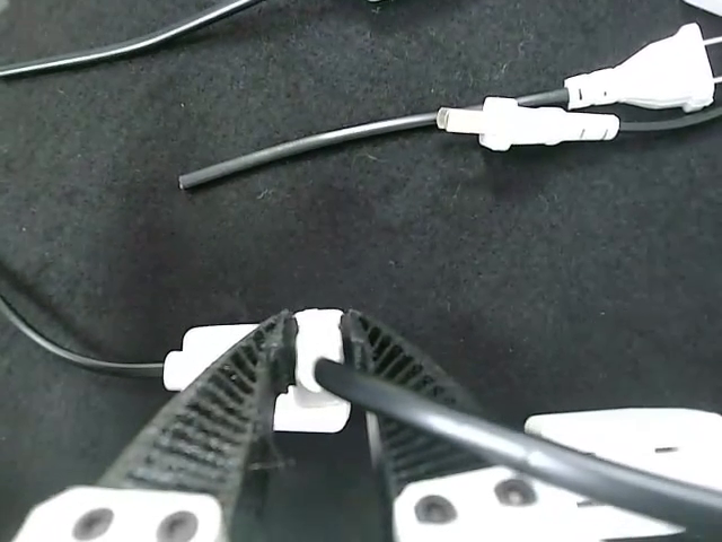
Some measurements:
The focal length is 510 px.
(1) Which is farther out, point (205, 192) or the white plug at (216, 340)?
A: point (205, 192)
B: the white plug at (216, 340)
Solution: A
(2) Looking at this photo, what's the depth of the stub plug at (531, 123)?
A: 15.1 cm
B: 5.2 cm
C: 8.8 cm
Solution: A
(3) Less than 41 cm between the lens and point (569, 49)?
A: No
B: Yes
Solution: B
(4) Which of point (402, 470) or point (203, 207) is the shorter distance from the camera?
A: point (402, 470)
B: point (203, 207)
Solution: A
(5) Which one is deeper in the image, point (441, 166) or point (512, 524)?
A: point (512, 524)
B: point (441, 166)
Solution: B
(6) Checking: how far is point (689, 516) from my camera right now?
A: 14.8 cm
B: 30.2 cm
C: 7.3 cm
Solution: C
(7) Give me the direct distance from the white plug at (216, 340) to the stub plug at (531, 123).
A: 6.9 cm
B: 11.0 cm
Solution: B
